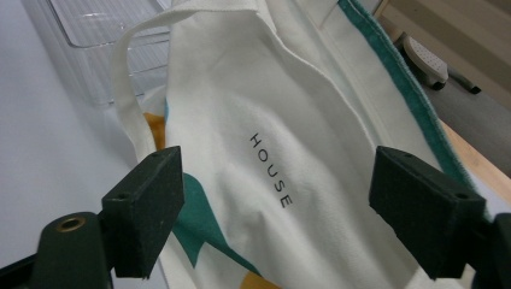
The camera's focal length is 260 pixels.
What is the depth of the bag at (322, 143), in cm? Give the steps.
Real span ≈ 21.2 cm
Endpoints: (134, 143), (447, 143)
Span in pixels = 447 − 134 = 313 px
Depth = focal length × real span ÷ span in pixels = 260 × 21.2 ÷ 313 = 17.6 cm
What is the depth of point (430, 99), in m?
1.599
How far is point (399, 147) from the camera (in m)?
0.142
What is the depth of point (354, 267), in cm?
13.6
